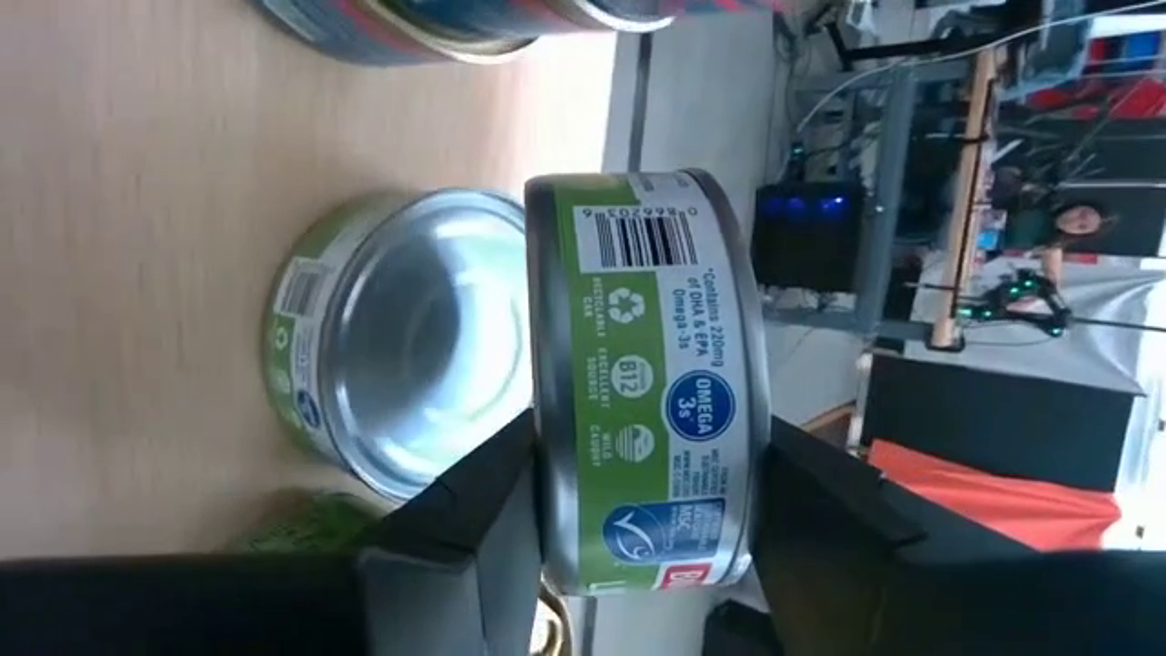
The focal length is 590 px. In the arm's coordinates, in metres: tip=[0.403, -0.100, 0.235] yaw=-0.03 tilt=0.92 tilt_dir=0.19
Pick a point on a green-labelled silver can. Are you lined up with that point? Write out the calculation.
Green-labelled silver can: pixel (636, 365)
Where the gripper would land if lowered vertically: (435, 374)
Offset right in the image: about -0.019 m (measured parallel to the ground, though from here the point appears right of the landing spot)
Offset up in the image: about 0.018 m
Image right, in the arm's axes = (cos(yaw), sin(yaw)) = (cos(-0.03), sin(-0.03)) = (1.000, -0.030)
Image up, in the arm's axes = (-sin(yaw), cos(yaw)) = (0.030, 1.000)
Move = offset right * image right + offset up * image up = -0.019 * (1.000, -0.030) + 0.018 * (0.030, 1.000) = (-0.018, 0.019) m
New position = tip + move = (0.403, -0.100) + (-0.018, 0.019) = (0.385, -0.081) m
Distance to move = sqrt((-0.018)^2 + 0.019^2) = 0.026 m
Lined up (within 0.02 m)? 0.026 >= 0.02, so no
